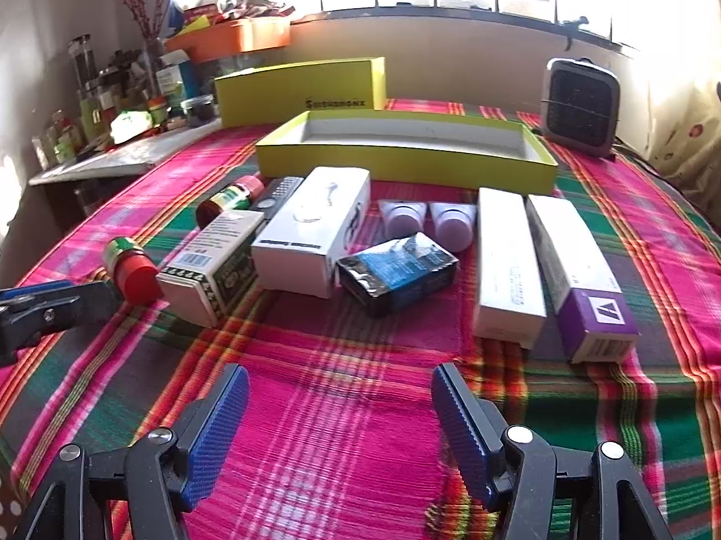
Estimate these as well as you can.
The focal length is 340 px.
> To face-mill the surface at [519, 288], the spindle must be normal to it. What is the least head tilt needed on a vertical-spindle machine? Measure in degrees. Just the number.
1
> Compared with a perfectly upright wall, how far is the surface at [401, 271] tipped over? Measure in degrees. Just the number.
87
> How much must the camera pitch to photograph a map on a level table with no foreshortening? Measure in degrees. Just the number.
51
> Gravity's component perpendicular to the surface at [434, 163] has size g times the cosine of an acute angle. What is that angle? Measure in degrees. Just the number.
87
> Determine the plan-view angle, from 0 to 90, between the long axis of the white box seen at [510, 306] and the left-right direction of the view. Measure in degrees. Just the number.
74
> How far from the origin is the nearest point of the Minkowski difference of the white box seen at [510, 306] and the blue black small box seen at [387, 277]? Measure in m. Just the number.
0.011
